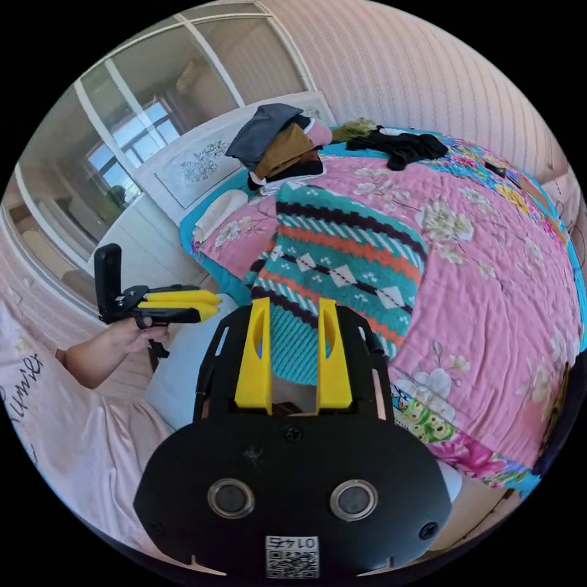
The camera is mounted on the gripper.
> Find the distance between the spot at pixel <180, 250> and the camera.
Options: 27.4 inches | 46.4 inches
46.4 inches
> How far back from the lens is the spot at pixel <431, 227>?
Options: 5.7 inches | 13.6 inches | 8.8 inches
13.6 inches
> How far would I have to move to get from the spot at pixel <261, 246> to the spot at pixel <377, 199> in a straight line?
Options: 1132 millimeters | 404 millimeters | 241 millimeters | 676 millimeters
404 millimeters
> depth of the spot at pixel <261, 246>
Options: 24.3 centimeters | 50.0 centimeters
50.0 centimeters
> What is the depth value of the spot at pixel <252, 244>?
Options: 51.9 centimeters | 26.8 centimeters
51.9 centimeters
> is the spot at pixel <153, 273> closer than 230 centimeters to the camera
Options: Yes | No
Yes
